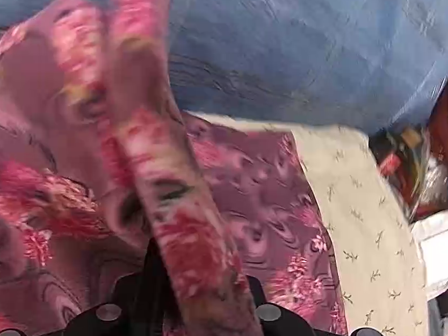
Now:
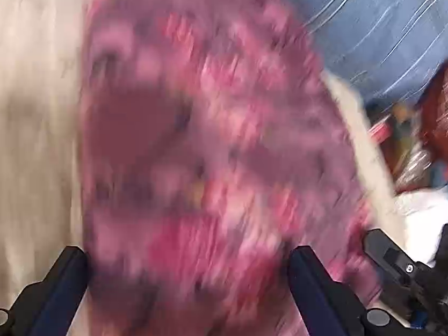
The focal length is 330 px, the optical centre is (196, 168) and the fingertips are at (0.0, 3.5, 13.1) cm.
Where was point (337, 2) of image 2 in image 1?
[319, 75]
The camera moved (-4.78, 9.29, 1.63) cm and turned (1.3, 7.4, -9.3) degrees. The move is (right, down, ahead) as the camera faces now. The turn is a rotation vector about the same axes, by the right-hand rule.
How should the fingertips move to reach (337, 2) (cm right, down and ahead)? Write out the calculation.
Same point in image 1: (319, 75)
Lens distortion: too large to triangulate
Depth by eye ≈ 25.5 cm
Right of the camera ≈ 12.9 cm
Down from the camera ≈ -15.2 cm
Offset = (right, down, depth) − fingertips = (12.9, -15.2, 25.5) − (0.0, 3.5, 13.1) = (12.9, -18.7, 12.4) cm
Is that point where the fingertips would close? no
